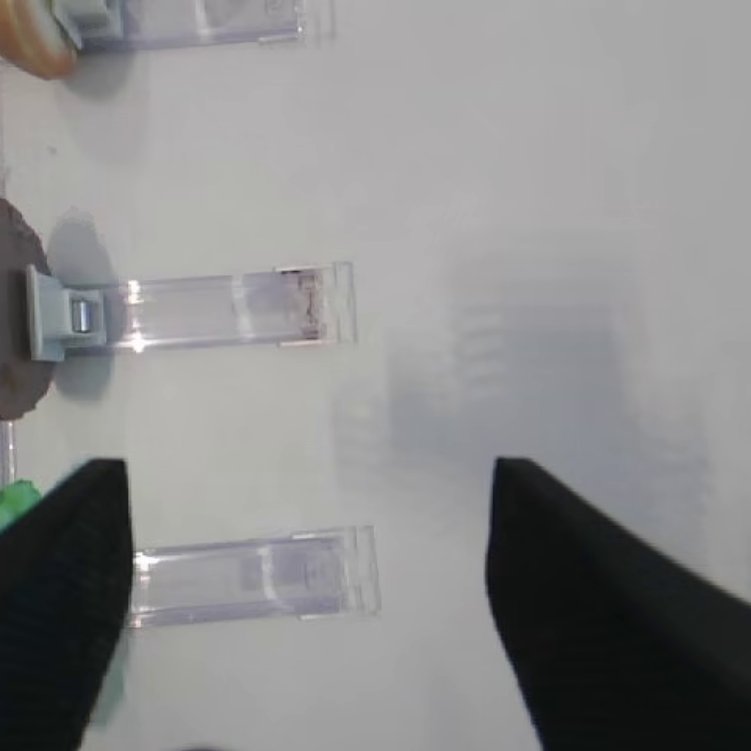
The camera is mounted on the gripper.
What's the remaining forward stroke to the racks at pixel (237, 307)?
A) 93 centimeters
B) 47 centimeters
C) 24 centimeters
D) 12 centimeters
C) 24 centimeters
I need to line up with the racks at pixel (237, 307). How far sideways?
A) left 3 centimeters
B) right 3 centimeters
A) left 3 centimeters
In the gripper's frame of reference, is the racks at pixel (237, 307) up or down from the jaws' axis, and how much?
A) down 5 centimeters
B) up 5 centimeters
A) down 5 centimeters
